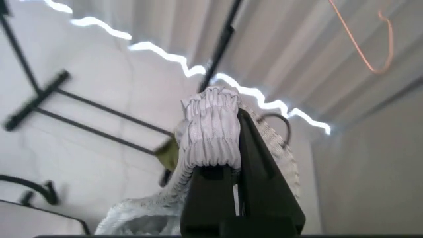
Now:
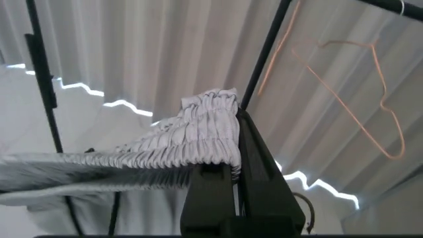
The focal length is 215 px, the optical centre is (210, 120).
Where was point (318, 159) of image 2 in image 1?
[300, 89]
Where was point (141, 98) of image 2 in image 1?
[115, 16]
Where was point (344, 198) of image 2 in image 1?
[317, 126]
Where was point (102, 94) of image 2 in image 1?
[69, 11]
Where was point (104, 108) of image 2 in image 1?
[74, 27]
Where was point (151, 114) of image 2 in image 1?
[129, 36]
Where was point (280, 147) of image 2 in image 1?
[264, 76]
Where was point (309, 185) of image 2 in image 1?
[288, 113]
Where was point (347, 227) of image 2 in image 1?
[317, 152]
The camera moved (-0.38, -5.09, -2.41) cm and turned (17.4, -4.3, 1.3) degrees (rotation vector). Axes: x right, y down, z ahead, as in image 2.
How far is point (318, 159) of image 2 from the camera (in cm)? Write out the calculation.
Match in image 1: (300, 89)
Lens distortion: small
Without the rotation = (300, 89) rotated by (-17.4, 4.3, -1.3) degrees = (320, 153)
Shift in y = 153 − 159 = -6 px, too small to triangulate
Depth ≈ 137.5 cm
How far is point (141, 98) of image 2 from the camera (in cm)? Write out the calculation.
Match in image 1: (115, 16)
Lens distortion: small
Without the rotation = (115, 16) rotated by (-17.4, 4.3, -1.3) degrees = (140, 92)
Shift in y = 92 − 98 = -6 px, too small to triangulate
Depth ≈ 157.3 cm
